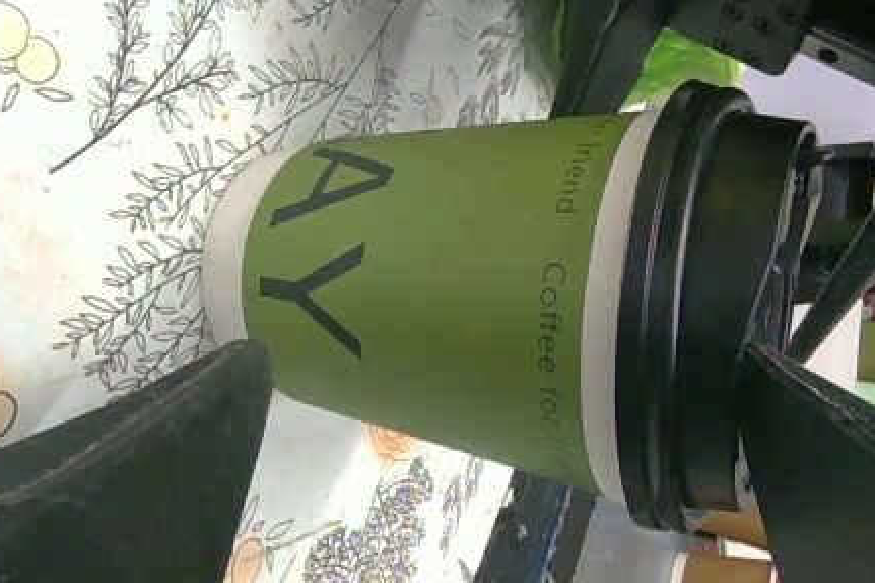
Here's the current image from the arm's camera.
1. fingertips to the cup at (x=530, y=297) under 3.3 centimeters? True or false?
true
